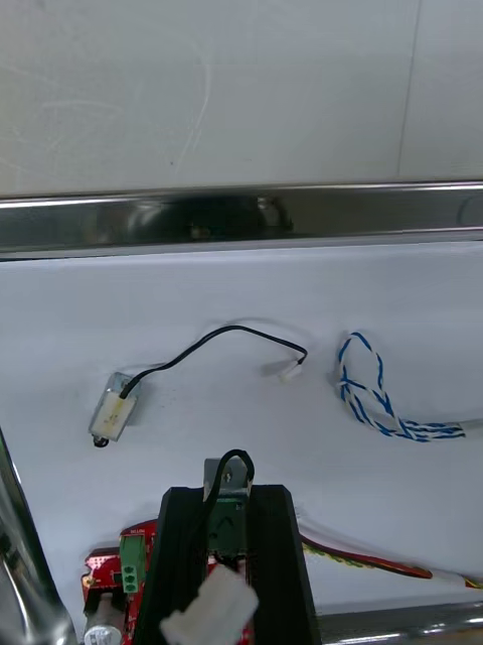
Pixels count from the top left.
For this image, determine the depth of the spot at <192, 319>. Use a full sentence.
In camera coordinates, the spot at <192, 319> has a depth of 13.1 cm.

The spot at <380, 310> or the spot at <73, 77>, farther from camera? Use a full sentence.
Between the spot at <380, 310> and the spot at <73, 77>, the one lying at greater depth is the spot at <380, 310>.

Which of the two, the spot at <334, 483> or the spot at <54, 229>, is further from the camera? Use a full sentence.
Of the spot at <334, 483> and the spot at <54, 229>, the more remote from the camera is the spot at <334, 483>.

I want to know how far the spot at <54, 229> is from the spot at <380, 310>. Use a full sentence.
The 3D distance between the spot at <54, 229> and the spot at <380, 310> comes to 10.4 cm.

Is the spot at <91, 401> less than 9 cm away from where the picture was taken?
no

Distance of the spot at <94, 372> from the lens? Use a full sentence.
The estimated depth of the spot at <94, 372> from the camera is 13.6 cm.

